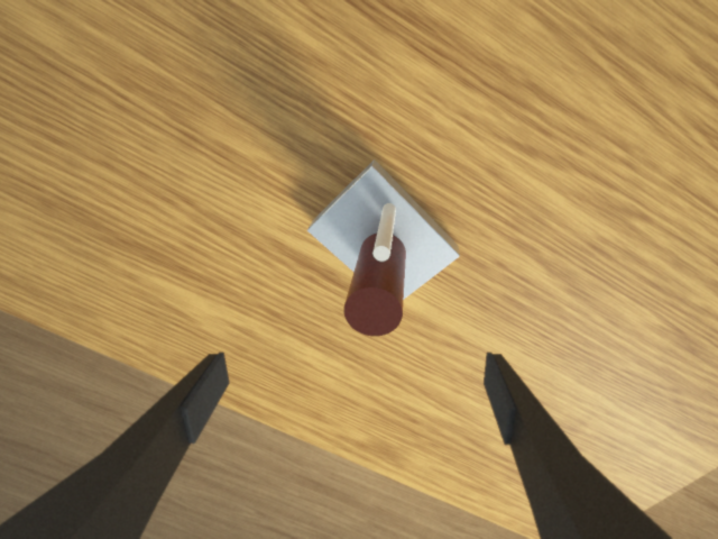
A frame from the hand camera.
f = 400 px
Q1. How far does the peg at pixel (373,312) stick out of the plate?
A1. Around 60 millimetres.

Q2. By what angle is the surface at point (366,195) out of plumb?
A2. Around 90°.

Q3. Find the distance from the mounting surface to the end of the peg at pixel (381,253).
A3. Around 54 millimetres.

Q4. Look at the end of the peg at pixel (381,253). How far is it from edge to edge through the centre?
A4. Around 7 millimetres.

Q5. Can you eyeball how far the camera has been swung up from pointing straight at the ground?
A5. Around 30°.

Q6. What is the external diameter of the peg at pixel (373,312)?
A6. Around 27 millimetres.

